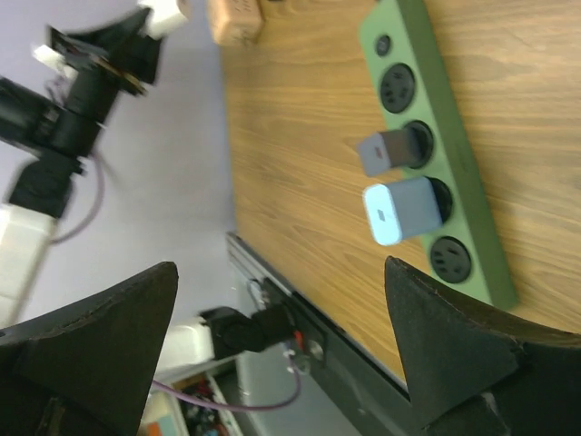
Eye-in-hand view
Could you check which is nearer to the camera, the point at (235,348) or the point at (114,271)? The point at (235,348) is closer to the camera.
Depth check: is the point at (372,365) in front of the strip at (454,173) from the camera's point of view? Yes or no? No.
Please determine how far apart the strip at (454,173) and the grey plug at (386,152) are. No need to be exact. 2 inches or so.
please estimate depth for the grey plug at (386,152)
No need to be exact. Roughly 10 inches from the viewpoint.
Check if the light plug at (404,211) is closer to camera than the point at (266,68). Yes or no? Yes.
